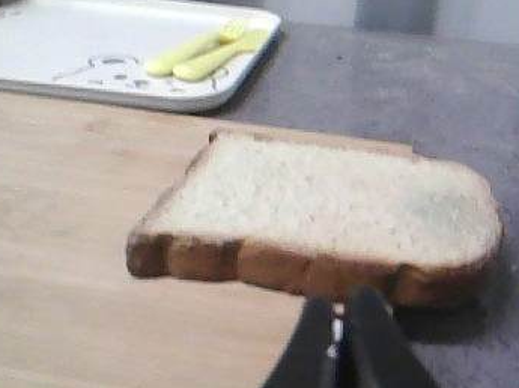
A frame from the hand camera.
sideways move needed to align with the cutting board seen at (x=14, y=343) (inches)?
4.2 inches to the left

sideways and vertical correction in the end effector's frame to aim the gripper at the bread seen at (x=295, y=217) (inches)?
0.8 inches to the left, 2.3 inches down

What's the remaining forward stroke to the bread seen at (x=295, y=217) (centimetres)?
16.7 centimetres

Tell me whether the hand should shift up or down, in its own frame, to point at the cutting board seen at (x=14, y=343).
down

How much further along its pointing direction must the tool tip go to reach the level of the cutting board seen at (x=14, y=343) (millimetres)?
101 millimetres

